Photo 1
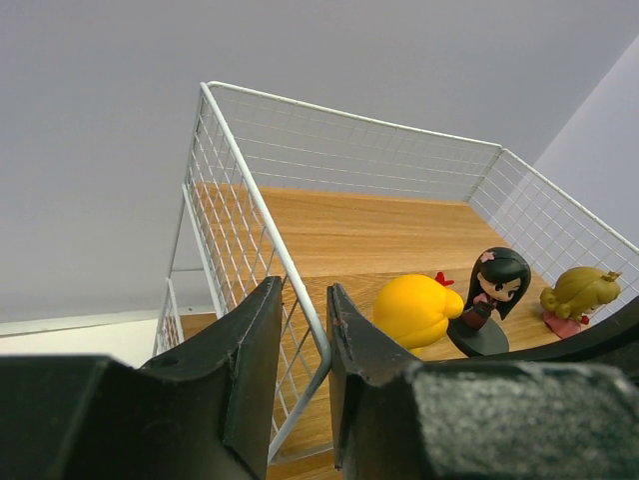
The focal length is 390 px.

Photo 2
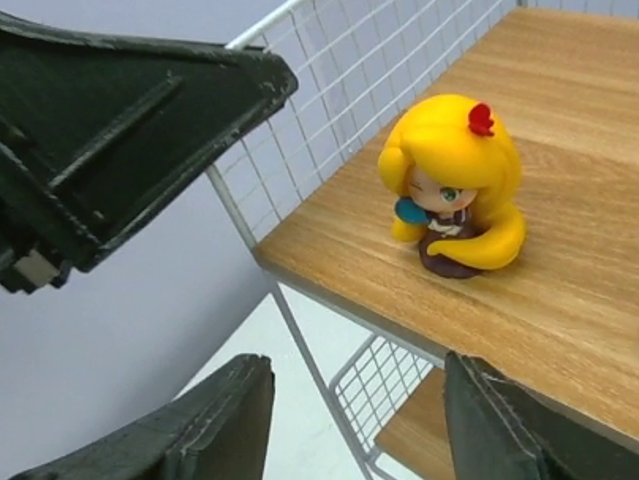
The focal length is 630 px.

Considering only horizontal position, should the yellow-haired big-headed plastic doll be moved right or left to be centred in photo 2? Left
